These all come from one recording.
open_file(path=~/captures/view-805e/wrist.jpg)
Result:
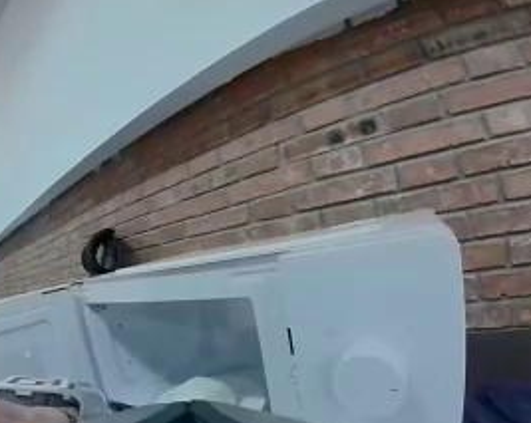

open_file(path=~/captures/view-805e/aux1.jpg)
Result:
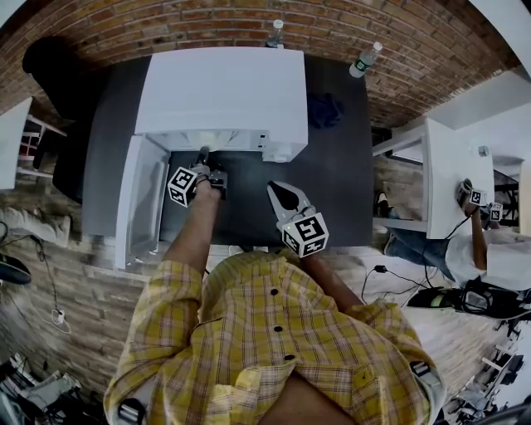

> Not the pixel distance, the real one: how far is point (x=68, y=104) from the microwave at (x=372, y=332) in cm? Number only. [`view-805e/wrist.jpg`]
135.7
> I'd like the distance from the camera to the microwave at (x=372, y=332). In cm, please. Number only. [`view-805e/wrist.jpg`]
15.8
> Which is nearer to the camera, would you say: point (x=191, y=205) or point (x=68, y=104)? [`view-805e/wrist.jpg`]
point (x=191, y=205)
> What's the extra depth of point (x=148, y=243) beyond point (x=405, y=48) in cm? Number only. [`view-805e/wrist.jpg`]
39.3
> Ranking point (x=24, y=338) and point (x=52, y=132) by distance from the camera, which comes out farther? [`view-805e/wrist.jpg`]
point (x=52, y=132)
